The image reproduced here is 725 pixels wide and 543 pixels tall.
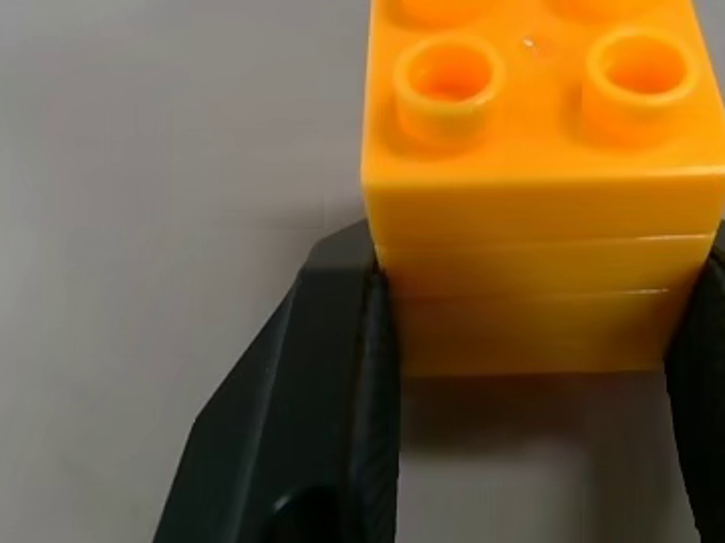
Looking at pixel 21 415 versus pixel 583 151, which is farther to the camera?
pixel 21 415

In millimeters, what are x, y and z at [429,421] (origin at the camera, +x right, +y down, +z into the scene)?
(8, 17, 90)

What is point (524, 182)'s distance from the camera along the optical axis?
6.8cm

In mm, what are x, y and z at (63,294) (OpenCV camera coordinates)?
(-38, 3, 106)

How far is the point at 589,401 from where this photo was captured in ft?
0.291

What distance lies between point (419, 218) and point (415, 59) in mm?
15

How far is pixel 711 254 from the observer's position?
0.078 metres

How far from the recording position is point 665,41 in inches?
2.74

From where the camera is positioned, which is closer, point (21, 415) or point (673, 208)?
point (673, 208)

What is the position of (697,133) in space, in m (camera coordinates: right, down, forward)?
(0.030, -0.012, 0.067)

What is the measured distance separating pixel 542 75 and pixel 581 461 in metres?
0.042

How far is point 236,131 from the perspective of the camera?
11.7cm

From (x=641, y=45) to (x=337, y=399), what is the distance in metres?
0.042

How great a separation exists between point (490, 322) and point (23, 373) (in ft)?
0.185

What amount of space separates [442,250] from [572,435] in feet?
0.092

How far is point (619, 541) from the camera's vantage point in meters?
0.085

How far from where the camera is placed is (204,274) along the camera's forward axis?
0.105 meters

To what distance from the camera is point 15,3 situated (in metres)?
0.134

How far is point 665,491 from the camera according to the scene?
0.279ft

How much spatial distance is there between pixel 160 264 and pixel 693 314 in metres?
0.066
